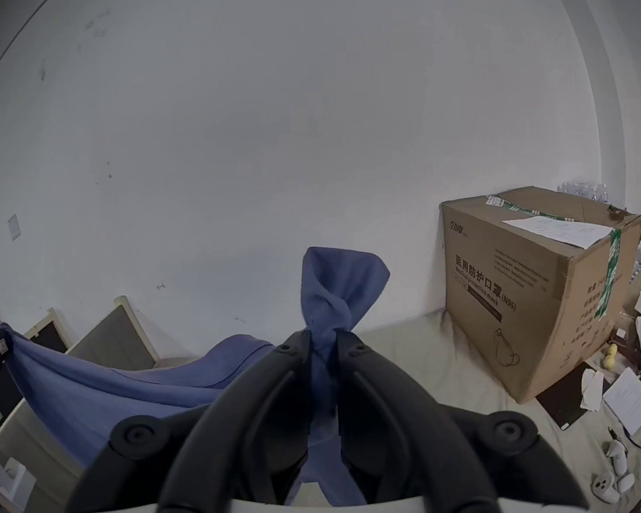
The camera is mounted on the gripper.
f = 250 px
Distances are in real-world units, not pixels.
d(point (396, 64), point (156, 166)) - 1.00 m
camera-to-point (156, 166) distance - 0.79 m
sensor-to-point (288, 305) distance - 1.01 m
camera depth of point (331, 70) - 0.70 m
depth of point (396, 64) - 0.69 m
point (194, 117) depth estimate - 0.74 m
